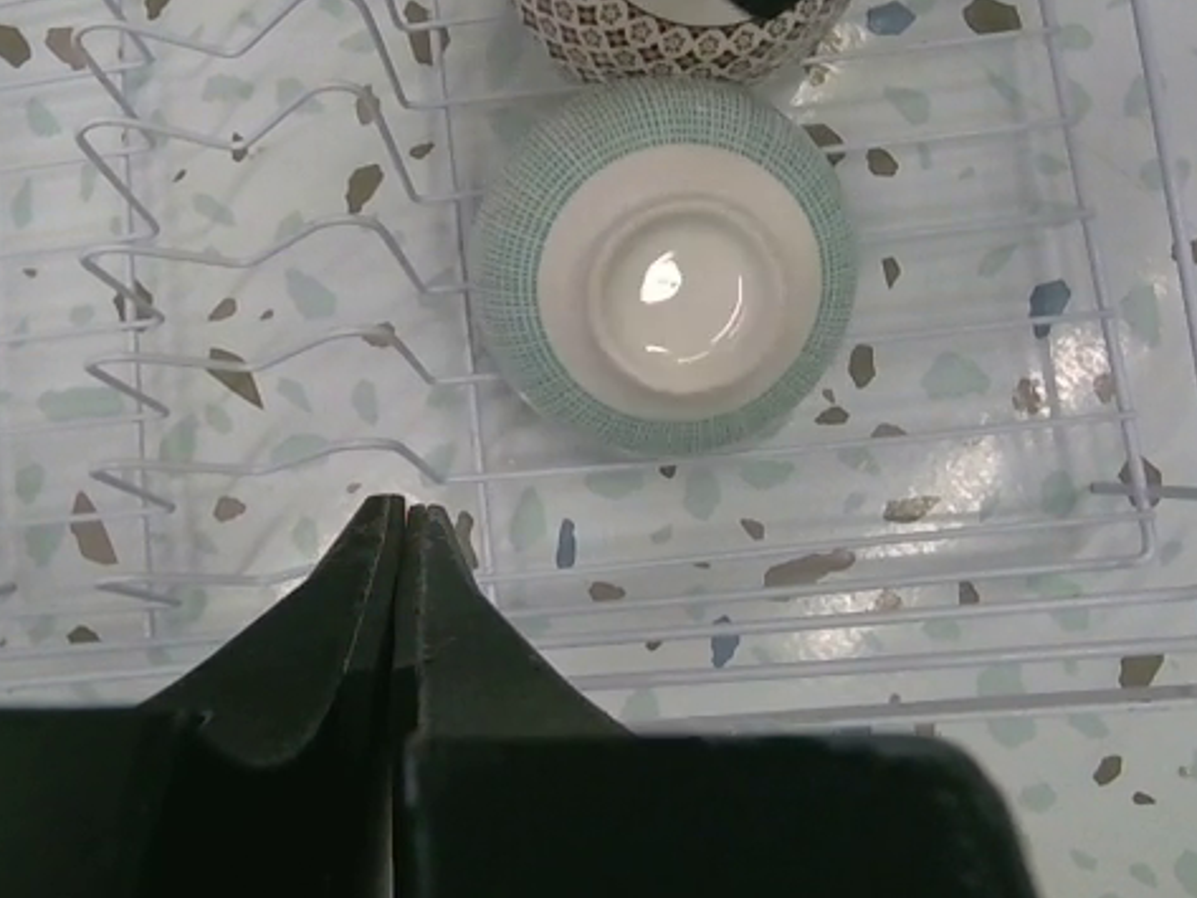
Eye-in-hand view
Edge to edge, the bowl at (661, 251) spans 106 millimeters.
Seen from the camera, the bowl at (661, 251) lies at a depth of 250 millimeters.
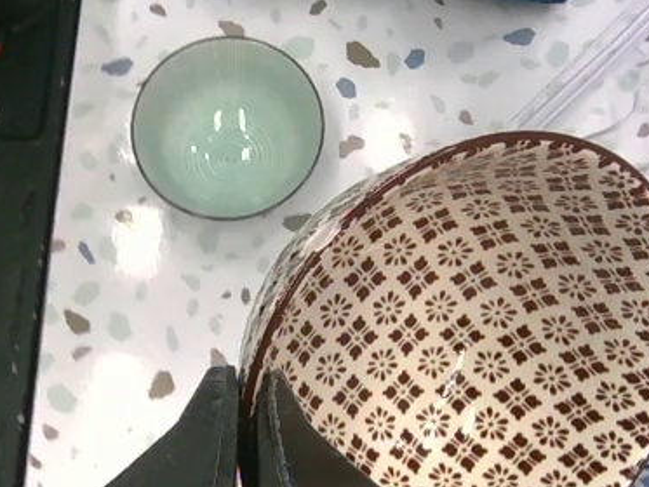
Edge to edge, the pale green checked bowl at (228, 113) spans 113 millimeters.
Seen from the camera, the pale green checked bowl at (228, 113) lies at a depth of 445 millimeters.
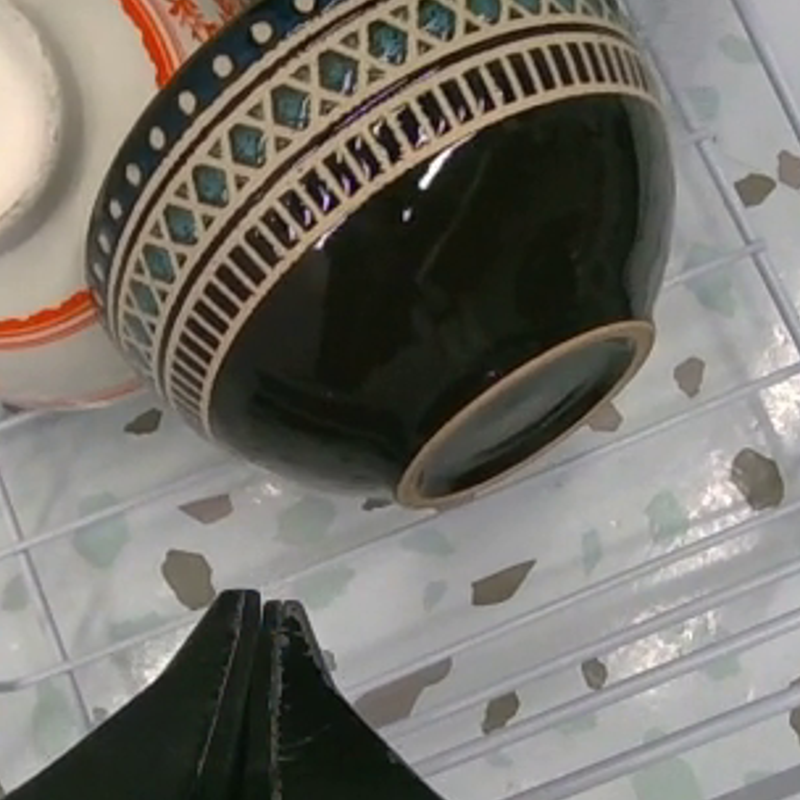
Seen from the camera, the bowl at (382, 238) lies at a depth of 147 millimeters.
